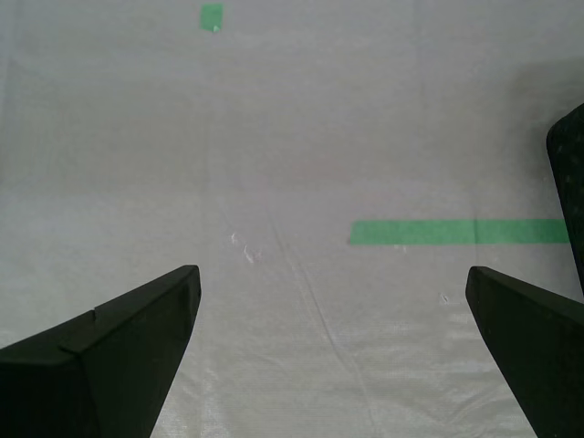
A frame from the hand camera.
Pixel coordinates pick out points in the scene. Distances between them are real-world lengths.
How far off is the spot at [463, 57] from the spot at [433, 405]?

The spot at [433, 405] and the spot at [463, 57] sit about 0.271 metres from each other.

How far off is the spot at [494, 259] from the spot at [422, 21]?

The spot at [422, 21] and the spot at [494, 259] sit about 0.203 metres from each other.

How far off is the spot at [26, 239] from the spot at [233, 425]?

The spot at [233, 425] and the spot at [26, 239] sit about 0.213 metres from each other.

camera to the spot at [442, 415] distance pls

In camera coordinates, the spot at [442, 415] has a depth of 0.249 metres.

